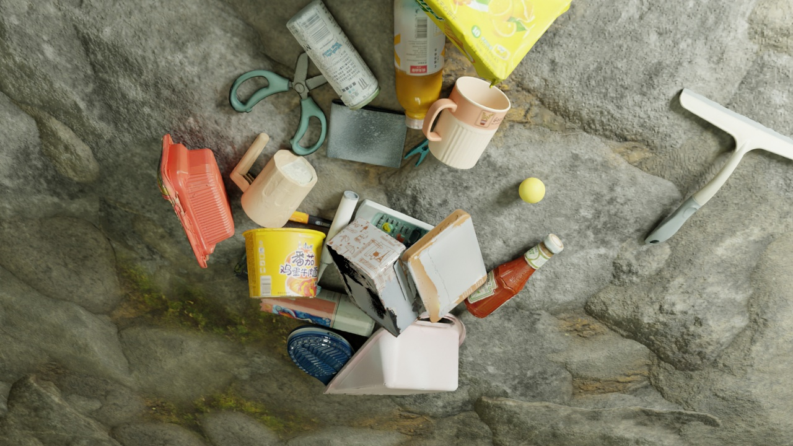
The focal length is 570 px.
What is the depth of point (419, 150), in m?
0.877
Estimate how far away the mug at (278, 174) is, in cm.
91.4
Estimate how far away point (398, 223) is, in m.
0.964
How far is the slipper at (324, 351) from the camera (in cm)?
114.1
